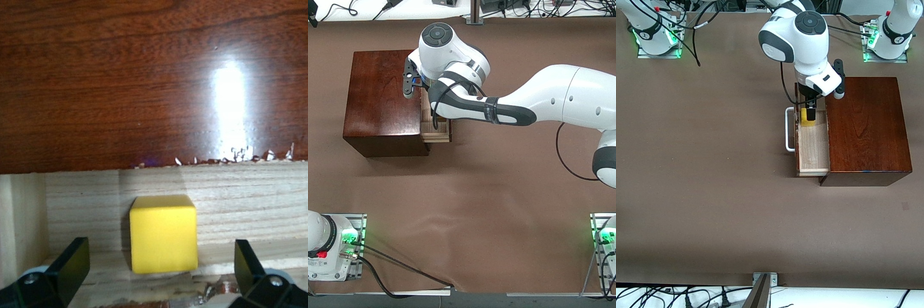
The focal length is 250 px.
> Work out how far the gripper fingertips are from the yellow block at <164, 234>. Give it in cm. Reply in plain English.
Around 2.0 centimetres, I'd say.
